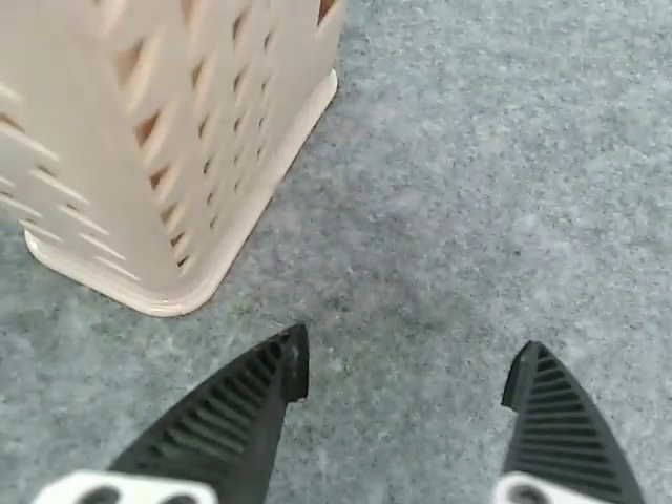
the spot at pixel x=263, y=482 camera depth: 96 mm
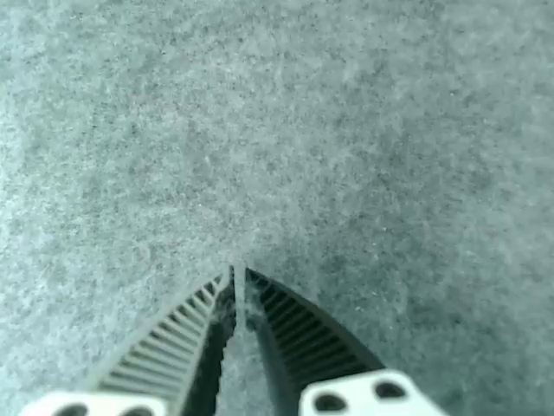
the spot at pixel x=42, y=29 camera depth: 160 mm
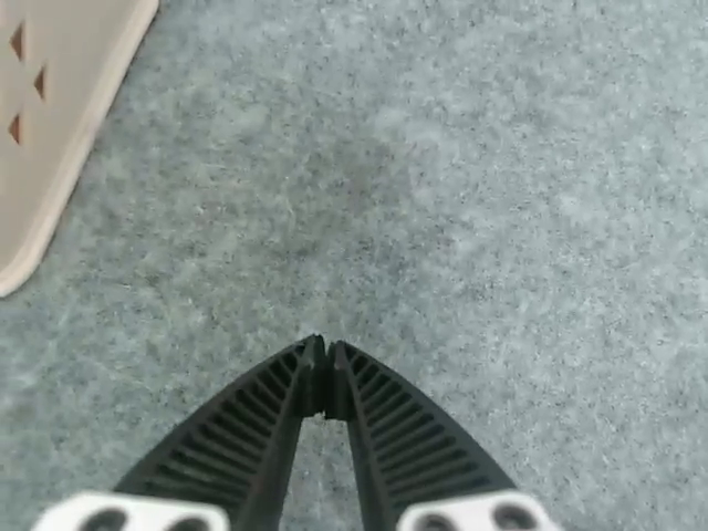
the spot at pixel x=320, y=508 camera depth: 141 mm
